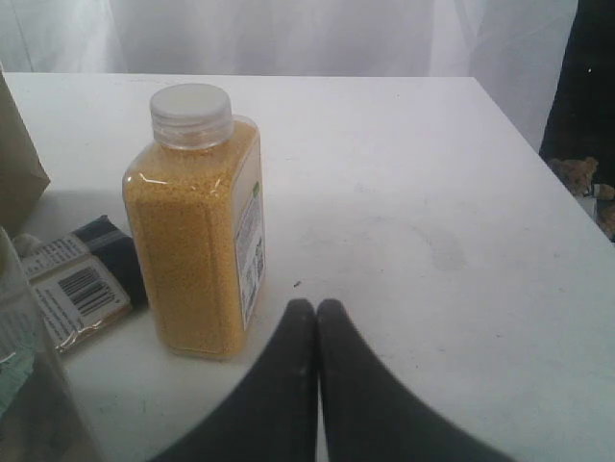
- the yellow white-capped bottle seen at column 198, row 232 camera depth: 0.241 metres
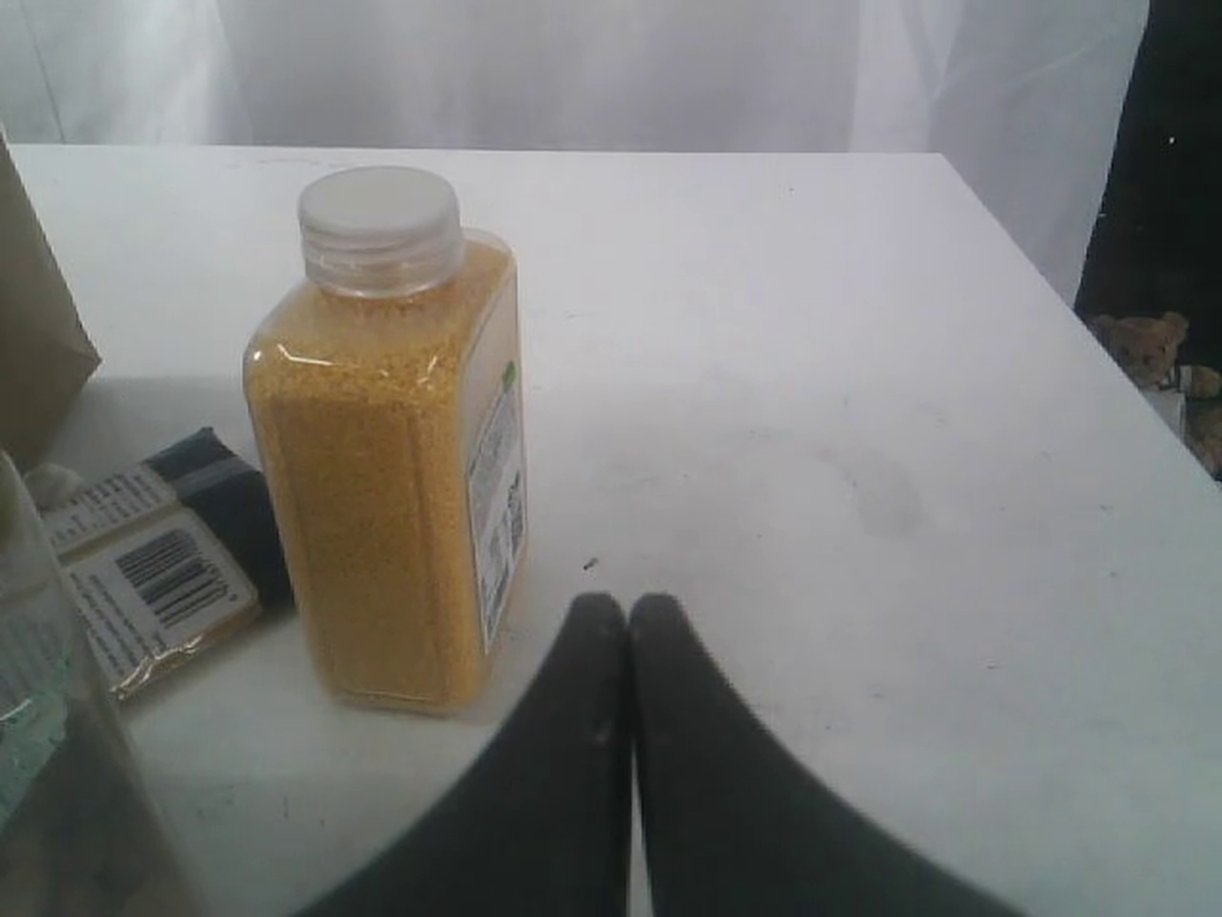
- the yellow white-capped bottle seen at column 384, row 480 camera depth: 0.245 metres
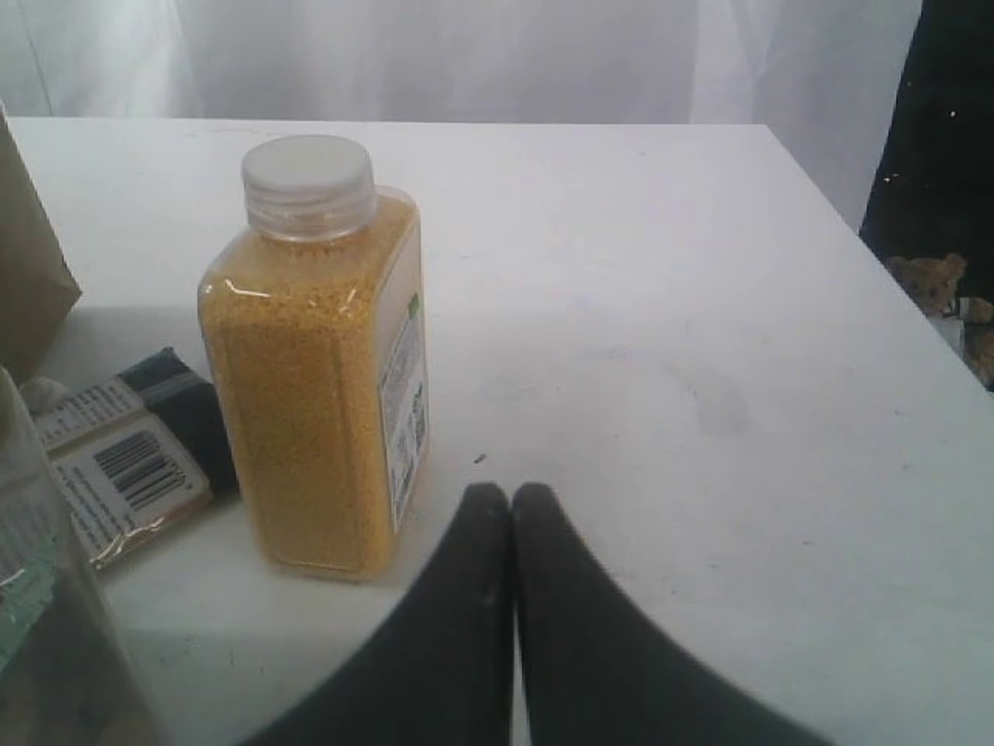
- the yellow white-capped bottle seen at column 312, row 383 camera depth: 0.243 metres
